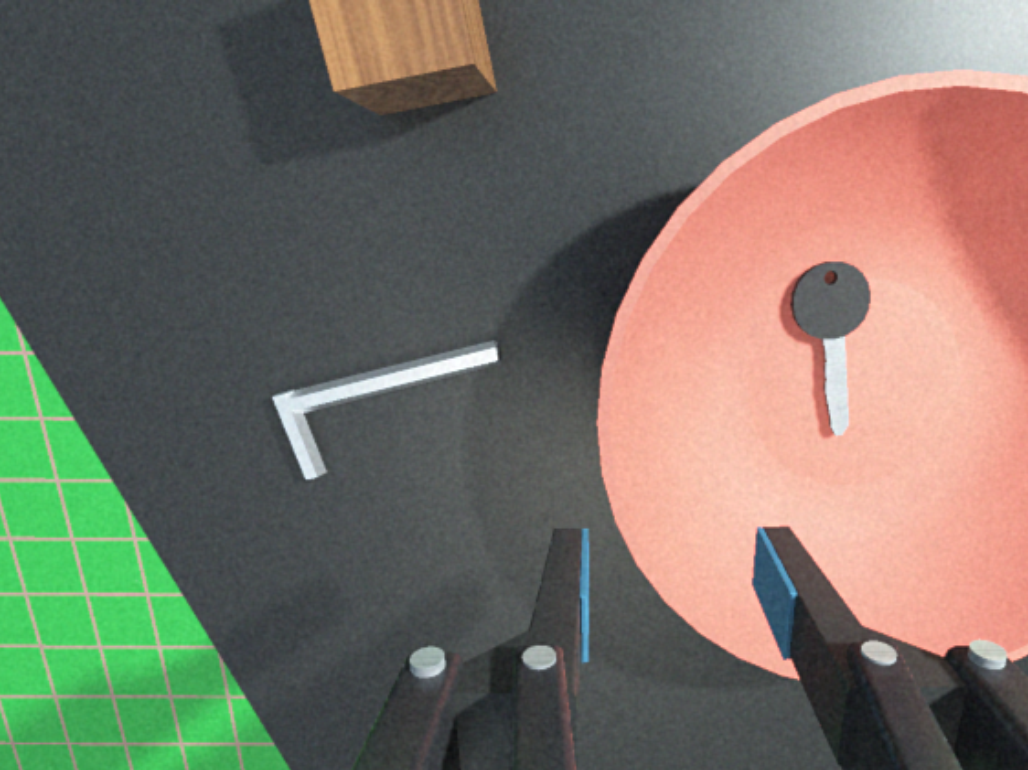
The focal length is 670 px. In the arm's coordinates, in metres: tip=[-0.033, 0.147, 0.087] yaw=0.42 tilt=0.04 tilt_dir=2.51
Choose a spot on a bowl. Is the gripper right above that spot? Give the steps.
Bowl: at (964, 366)
Going straight down, the gripper lands at: (653, 463)
Gap right in the image ≈ 0.096 m
Gap up in the image ≈ 0.024 m
Image right, in the arm's axes = (cos(yaw), sin(yaw)) = (cos(0.42), sin(0.42)) = (0.913, 0.408)
Image up, in the arm's axes = (-sin(yaw), cos(yaw)) = (-0.408, 0.913)
Move = gap right × image right + gap up × image up = 0.096 × (0.913, 0.408) + 0.024 × (-0.408, 0.913) = (0.078, 0.061) m
Target = tip + move = (-0.033, 0.147) + (0.078, 0.061) = (0.045, 0.208) m
Length of the move = √(0.078² + 0.061²) = 0.099 m
Lined up (within 0.02 m)? 0.099 ≥ 0.02, so no
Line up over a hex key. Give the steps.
Hex key: at (370, 386)
Going straight down, the gripper lands at: (653, 463)
Gap right in the image ≈ -0.086 m
Gap up in the image ≈ 0.019 m
Image right, in the arm's axes = (cos(yaw), sin(yaw)) = (cos(0.42), sin(0.42)) = (0.913, 0.408)
Image up, in the arm's axes = (-sin(yaw), cos(yaw)) = (-0.408, 0.913)
Move = gap right × image right + gap up × image up = -0.086 × (0.913, 0.408) + 0.019 × (-0.408, 0.913) = (-0.086, -0.018) m
Target = tip + move = (-0.033, 0.147) + (-0.086, -0.018) = (-0.119, 0.129) m
Length of the move = √((-0.086)² + (-0.018)²) = 0.088 m
Already lined up (within 0.02 m)? 0.088 ≥ 0.02, so no
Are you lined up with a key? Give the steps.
Key: at (831, 326)
Going straight down, the gripper lands at: (653, 463)
Gap right in the image ≈ 0.053 m
Gap up in the image ≈ 0.037 m
Image right, in the arm's axes = (cos(yaw), sin(yaw)) = (cos(0.42), sin(0.42)) = (0.913, 0.408)
Image up, in the arm's axes = (-sin(yaw), cos(yaw)) = (-0.408, 0.913)
Move = gap right × image right + gap up × image up = 0.053 × (0.913, 0.408) + 0.037 × (-0.408, 0.913) = (0.033, 0.055) m
Target = tip + move = (-0.033, 0.147) + (0.033, 0.055) = (0.000, 0.202) m
Length of the move = √(0.033² + 0.055²) = 0.064 m
Lined up (within 0.02 m)? 0.064 ≥ 0.02, so no
